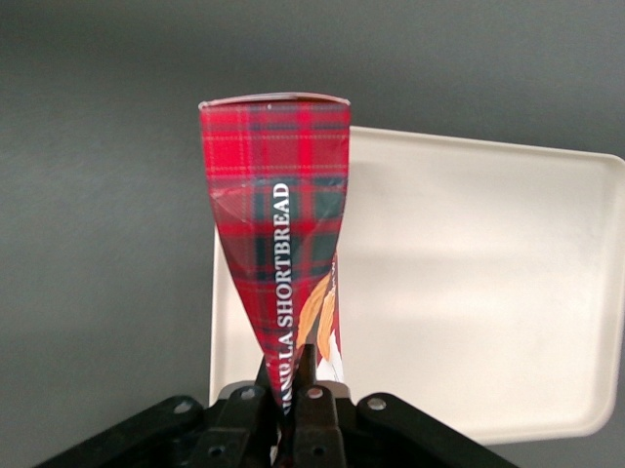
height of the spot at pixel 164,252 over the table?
Approx. 0.0 centimeters
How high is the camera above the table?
Approx. 29.6 centimeters
